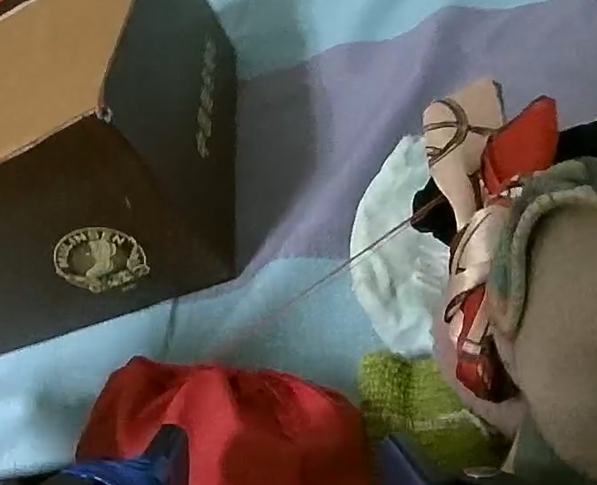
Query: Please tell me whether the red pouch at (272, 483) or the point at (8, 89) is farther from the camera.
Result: The point at (8, 89)
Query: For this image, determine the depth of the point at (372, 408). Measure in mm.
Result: Around 212 millimeters
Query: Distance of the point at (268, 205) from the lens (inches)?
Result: Around 12.7 inches
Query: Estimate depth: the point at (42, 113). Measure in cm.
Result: Around 42.9 centimeters
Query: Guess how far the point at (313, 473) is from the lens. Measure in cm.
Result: Around 17.1 centimeters
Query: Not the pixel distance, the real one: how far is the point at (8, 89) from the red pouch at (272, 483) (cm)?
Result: Around 35.8 centimeters
